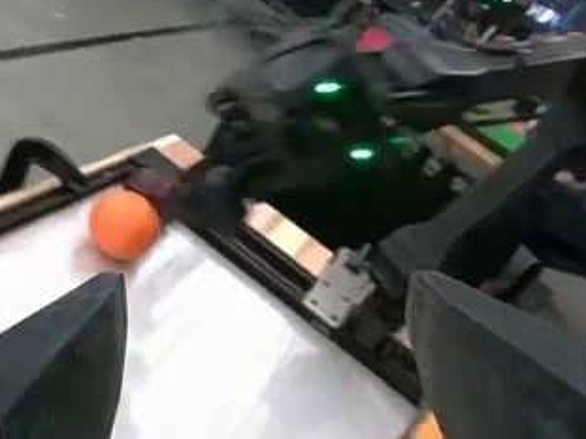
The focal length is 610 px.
Q1. What's the minimum gripper opening that fits around the orange near (123,217)? Give it in inches. Roughly is fine.
A1. 3

Q2. For this image, determine the depth of the orange near (123,217). Give it in inches. Roughly is fine.
A2. 25

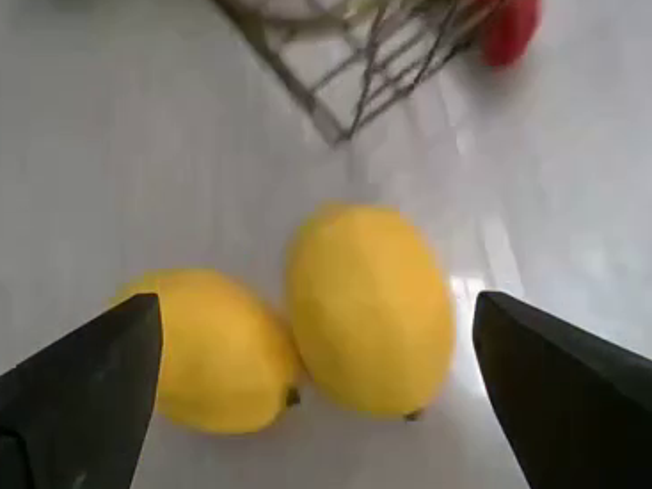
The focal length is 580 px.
Q3. What's the minimum gripper opening that fits around the lemon near (366,288)? Give it in inches. Roughly is fine.
A3. 2

Q4. For this image, determine the depth of the lemon near (366,288). Give it in inches. Roughly is fine.
A4. 6

